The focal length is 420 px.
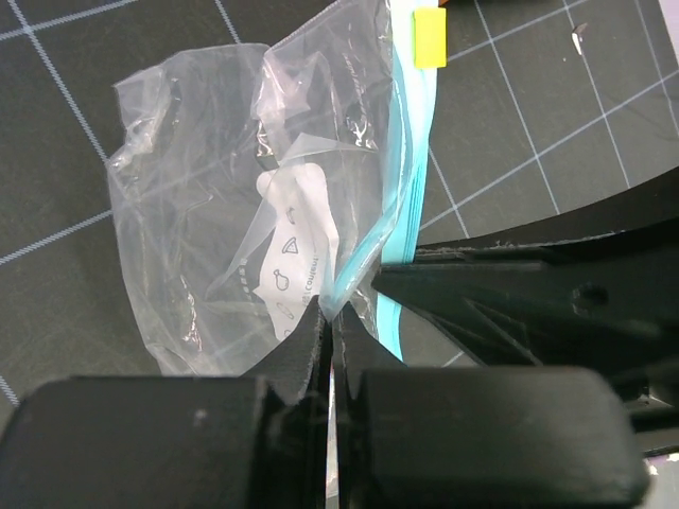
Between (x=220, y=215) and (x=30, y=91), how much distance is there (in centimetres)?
12.3

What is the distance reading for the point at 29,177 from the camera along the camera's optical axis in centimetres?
23.0

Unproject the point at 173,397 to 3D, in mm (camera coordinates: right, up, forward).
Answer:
(-13, -11, 33)

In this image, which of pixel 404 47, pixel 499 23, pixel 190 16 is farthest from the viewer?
pixel 499 23

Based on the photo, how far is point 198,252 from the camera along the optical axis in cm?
25.1

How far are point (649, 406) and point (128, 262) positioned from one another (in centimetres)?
25.6

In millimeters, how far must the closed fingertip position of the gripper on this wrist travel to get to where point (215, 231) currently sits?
129

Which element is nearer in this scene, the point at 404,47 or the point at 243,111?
the point at 404,47

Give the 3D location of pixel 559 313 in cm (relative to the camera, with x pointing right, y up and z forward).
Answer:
(6.8, -1.7, 12.8)

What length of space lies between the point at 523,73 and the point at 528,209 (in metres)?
0.121

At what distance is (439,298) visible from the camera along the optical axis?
15.7cm

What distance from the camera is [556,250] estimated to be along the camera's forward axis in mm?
134

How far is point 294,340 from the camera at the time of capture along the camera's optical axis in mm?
101

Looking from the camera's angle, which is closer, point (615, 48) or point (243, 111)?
point (243, 111)

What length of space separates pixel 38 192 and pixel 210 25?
14.6cm

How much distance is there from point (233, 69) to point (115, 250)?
13.5cm

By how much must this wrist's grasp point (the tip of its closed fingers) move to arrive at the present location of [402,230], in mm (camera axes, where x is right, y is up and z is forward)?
(26, 28, 4)

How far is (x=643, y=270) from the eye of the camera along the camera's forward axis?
111 millimetres

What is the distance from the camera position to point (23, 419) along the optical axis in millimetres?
32

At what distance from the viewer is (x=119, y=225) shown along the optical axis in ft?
0.809

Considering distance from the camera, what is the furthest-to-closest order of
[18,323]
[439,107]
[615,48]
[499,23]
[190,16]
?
[615,48]
[499,23]
[439,107]
[190,16]
[18,323]

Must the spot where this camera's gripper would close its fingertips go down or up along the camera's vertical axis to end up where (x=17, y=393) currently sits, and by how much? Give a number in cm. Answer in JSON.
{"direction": "down", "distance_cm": 5.8}

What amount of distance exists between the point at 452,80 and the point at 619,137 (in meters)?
0.207

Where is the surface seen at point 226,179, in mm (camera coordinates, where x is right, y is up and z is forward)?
(-70, 47, 256)

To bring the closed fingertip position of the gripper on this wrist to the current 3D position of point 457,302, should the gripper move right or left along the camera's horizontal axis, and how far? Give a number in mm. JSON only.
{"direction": "right", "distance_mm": 47}

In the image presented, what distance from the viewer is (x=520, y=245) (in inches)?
5.60

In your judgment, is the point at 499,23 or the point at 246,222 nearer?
the point at 246,222
